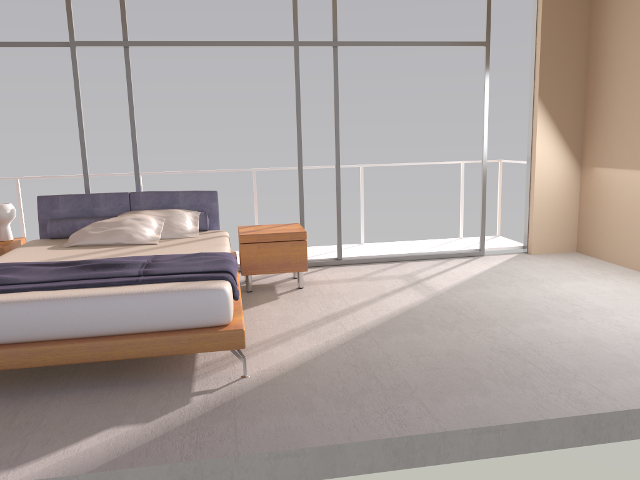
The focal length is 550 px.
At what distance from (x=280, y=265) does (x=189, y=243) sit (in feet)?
3.00

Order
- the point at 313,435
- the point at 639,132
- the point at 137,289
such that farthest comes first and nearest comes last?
1. the point at 639,132
2. the point at 137,289
3. the point at 313,435

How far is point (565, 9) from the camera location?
6099mm

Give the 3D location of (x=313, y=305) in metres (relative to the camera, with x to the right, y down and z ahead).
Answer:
(-0.06, 0.57, 4.80)

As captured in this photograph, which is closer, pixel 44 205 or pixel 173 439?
pixel 173 439

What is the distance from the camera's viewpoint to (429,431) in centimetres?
270

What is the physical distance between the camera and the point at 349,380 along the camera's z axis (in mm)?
3286

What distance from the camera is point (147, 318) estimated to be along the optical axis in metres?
3.25

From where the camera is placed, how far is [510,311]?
448cm

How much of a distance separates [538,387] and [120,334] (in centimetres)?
243

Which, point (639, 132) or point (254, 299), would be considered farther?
point (639, 132)

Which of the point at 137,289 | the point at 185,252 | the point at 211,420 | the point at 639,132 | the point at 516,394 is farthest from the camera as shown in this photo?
the point at 639,132

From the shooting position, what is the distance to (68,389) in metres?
3.27

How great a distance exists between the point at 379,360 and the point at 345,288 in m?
1.78

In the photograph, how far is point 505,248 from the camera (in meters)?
6.67

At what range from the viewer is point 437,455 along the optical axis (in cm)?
271

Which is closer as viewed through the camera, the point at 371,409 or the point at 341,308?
the point at 371,409

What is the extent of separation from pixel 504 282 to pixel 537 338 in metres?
1.55

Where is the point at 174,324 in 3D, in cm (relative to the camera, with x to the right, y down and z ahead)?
(-87, 50, 329)

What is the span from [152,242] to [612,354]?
11.8ft

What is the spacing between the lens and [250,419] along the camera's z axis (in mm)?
2861

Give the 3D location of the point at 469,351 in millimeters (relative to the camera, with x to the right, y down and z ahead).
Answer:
(990, 741, 3681)

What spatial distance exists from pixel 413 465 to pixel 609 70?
5.05 m
